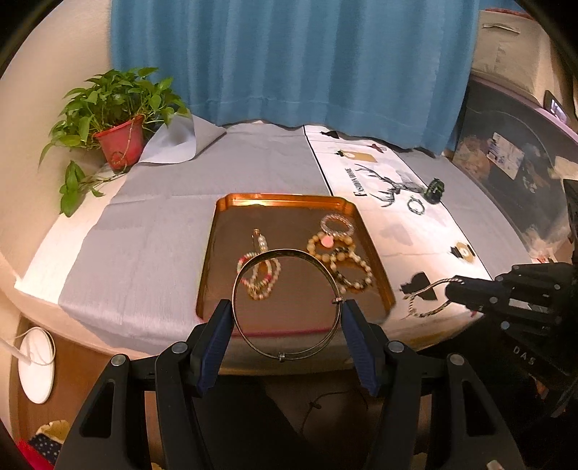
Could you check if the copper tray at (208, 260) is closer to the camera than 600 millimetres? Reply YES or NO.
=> YES
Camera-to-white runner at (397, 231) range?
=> 386 millimetres
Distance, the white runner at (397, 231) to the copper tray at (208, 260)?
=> 336 millimetres
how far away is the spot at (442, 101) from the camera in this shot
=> 550 millimetres
